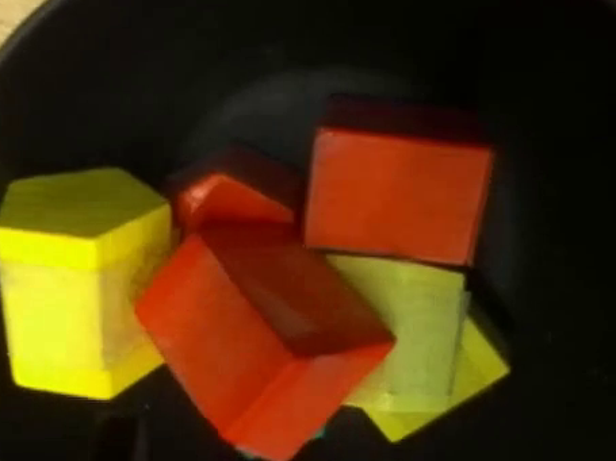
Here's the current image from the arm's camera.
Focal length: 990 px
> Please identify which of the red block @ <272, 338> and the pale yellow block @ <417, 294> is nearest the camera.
The red block.
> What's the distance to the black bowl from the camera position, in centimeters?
21.8 cm.
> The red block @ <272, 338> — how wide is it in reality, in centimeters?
4.8 cm.
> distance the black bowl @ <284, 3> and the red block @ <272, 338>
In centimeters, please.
7.8 cm.
